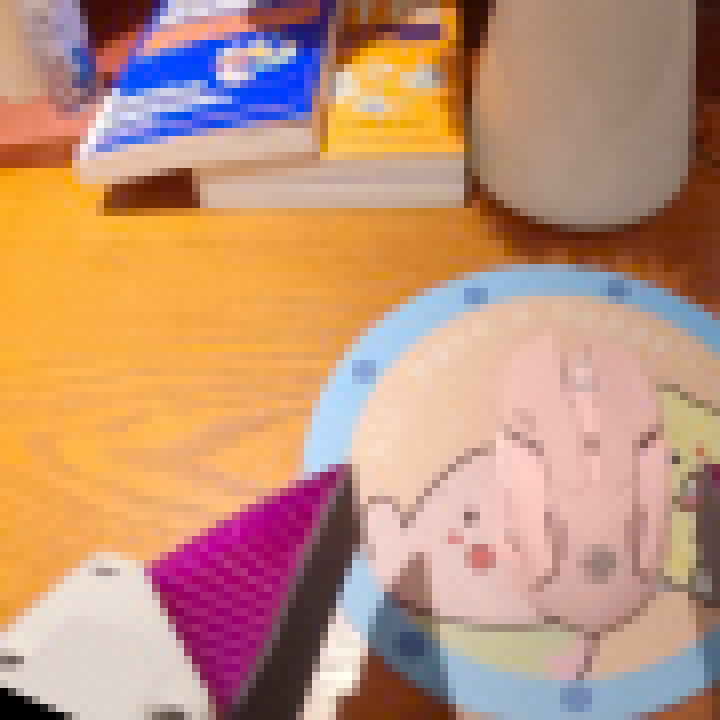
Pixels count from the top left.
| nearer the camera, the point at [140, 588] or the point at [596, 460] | The point at [140, 588]. |
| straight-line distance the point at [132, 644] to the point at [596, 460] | 185 mm. |
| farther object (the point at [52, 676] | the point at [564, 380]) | The point at [564, 380]. |
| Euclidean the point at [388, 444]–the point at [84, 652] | 214 mm. |
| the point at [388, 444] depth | 298 mm. |
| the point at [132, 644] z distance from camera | 95 mm. |
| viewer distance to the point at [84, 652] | 91 mm. |
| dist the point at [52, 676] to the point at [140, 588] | 28 mm. |
